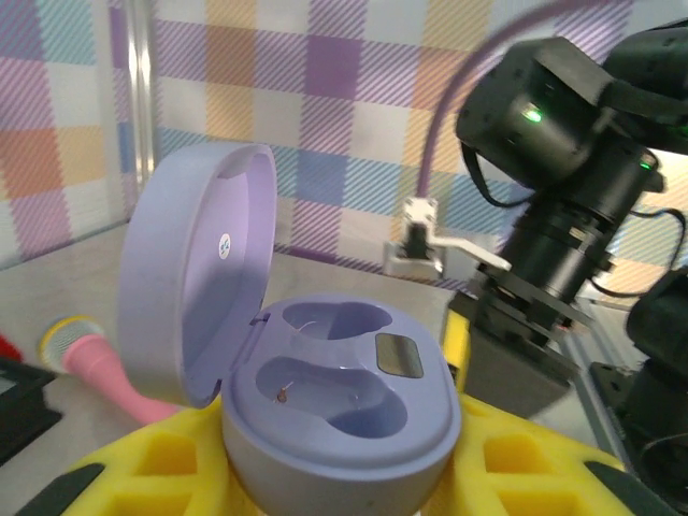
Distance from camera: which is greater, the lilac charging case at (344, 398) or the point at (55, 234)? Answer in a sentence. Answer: Of the lilac charging case at (344, 398) and the point at (55, 234), the more remote from the camera is the point at (55, 234).
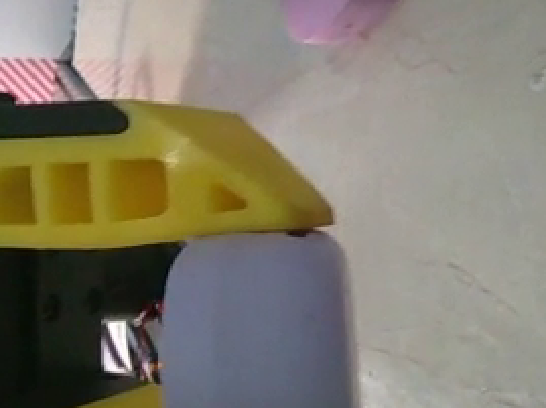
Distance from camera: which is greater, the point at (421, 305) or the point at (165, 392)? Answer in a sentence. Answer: Of the point at (421, 305) and the point at (165, 392), the more remote from the camera is the point at (421, 305).
